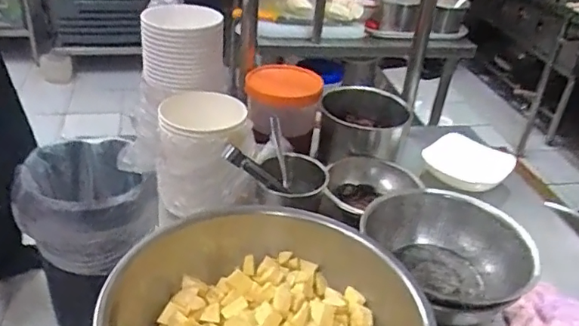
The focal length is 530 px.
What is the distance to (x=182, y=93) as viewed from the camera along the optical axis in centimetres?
93.2

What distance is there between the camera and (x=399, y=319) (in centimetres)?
66.8

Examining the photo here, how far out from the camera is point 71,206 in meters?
1.39

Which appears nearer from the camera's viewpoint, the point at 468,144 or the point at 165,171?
the point at 165,171

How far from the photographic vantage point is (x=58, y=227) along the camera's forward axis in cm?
143.6

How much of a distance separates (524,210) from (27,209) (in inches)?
48.86

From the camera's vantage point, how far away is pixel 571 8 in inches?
97.15

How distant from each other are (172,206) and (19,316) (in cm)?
124.2

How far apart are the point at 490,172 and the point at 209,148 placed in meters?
0.58

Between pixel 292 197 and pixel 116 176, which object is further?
pixel 116 176

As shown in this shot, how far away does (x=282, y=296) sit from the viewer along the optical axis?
2.090ft

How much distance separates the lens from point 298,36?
174.1 cm

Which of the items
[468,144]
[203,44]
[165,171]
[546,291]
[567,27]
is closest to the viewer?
[546,291]

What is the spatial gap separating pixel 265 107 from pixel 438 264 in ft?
1.42

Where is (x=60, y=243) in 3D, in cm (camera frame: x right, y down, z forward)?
(-64.8, 22.6, 147.4)

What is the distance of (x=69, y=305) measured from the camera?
5.461ft

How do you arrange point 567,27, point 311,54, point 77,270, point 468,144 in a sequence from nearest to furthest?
point 468,144 → point 77,270 → point 311,54 → point 567,27

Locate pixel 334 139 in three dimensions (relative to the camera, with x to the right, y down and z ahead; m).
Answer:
(0.089, -0.047, 1.069)

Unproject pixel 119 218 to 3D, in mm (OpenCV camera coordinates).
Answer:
(-450, 146, 1385)

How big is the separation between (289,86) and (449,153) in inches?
13.81

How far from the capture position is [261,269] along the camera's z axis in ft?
2.33

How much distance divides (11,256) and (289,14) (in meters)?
1.34

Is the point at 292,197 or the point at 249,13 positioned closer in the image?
the point at 292,197
